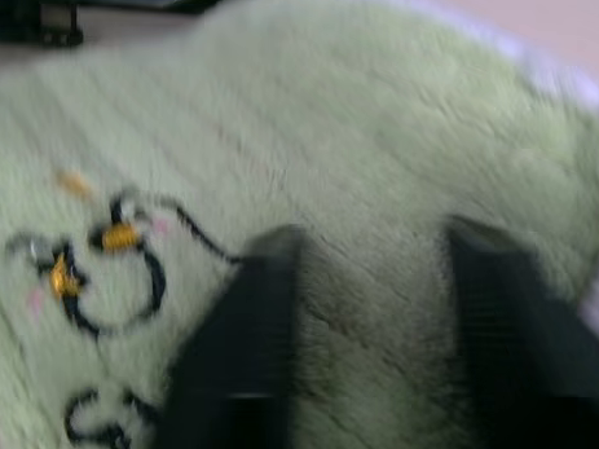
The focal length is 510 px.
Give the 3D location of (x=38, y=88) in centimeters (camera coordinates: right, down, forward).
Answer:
(-6.7, -3.5, 13.3)

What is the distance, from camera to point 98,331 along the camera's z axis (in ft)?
0.311

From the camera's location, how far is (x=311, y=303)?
0.313ft

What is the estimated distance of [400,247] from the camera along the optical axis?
0.099 m

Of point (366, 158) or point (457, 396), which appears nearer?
point (457, 396)

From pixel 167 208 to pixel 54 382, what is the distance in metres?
0.039

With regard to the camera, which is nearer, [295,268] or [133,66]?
[295,268]

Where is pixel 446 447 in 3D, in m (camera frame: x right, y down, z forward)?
(0.023, 0.034, 0.078)

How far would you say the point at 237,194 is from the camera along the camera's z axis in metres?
0.113

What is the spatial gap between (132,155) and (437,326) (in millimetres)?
78

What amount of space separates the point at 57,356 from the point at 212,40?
0.089m

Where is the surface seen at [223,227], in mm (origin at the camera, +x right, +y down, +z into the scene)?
(-16, 0, 108)

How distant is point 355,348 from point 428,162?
0.143ft

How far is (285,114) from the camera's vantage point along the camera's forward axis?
124 millimetres

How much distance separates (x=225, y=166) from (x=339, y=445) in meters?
0.065

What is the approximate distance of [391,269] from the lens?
97 mm

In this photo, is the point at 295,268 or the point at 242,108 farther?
the point at 242,108

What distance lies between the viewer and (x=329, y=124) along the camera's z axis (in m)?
0.119

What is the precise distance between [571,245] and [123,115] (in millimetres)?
105

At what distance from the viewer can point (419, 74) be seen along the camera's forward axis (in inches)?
4.71

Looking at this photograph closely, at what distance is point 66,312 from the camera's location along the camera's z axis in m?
0.097
